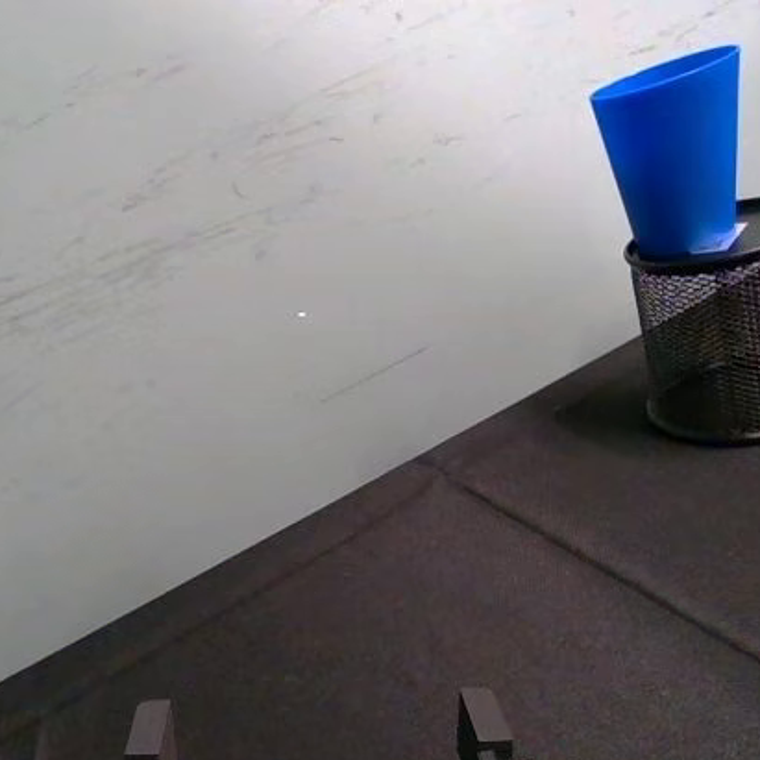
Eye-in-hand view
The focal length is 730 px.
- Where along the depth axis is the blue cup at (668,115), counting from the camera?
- 32.0 centimeters
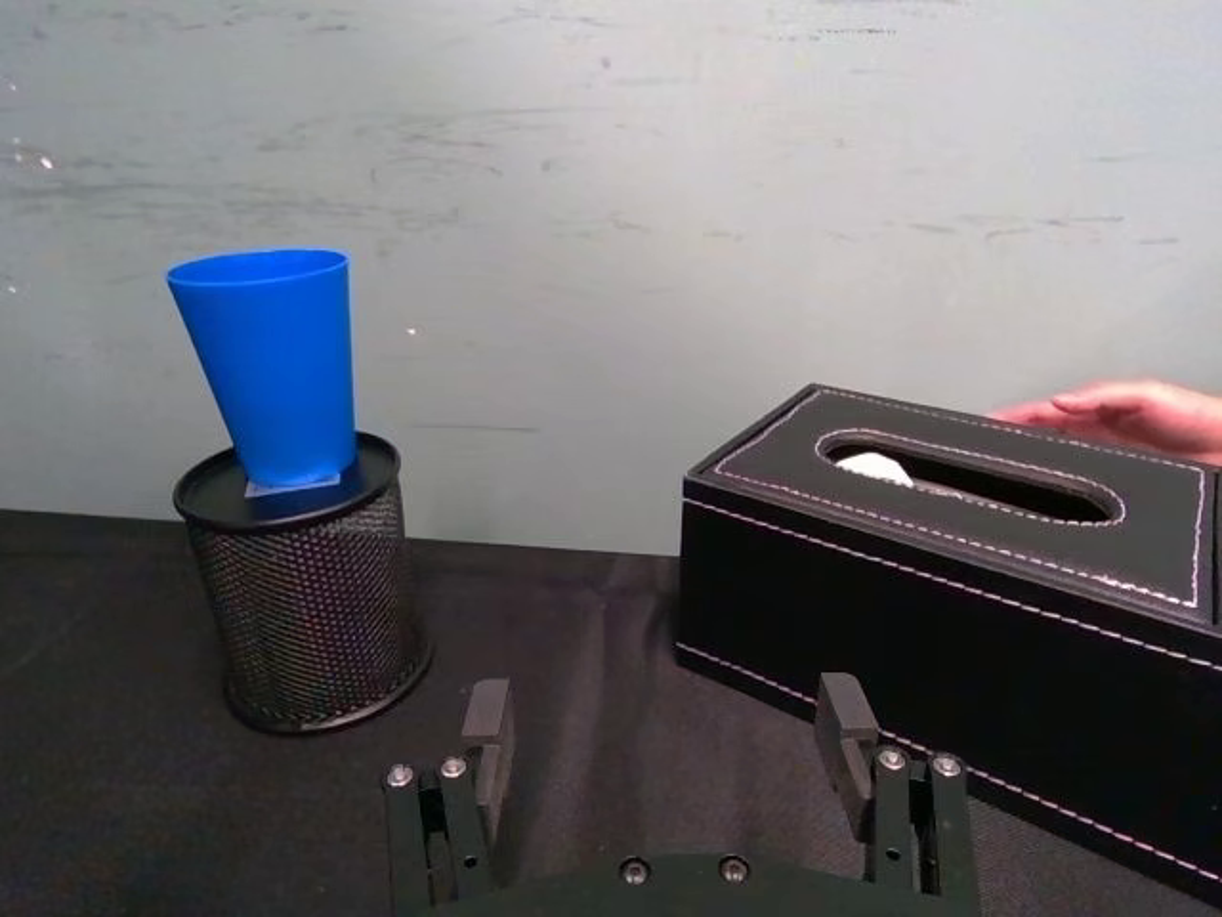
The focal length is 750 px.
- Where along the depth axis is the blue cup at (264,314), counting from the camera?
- 25.3 centimeters
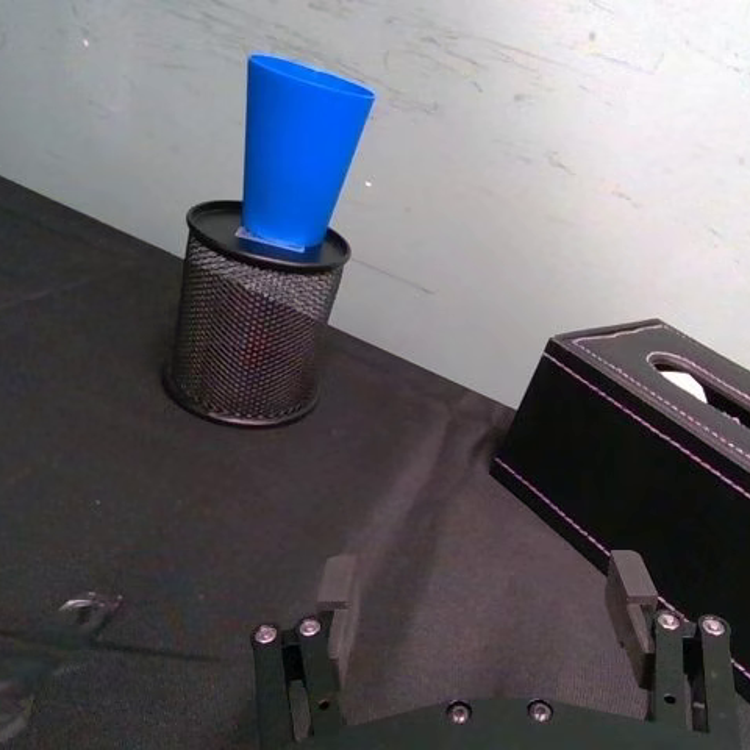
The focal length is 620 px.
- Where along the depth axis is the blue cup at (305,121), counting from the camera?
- 28.5 centimeters
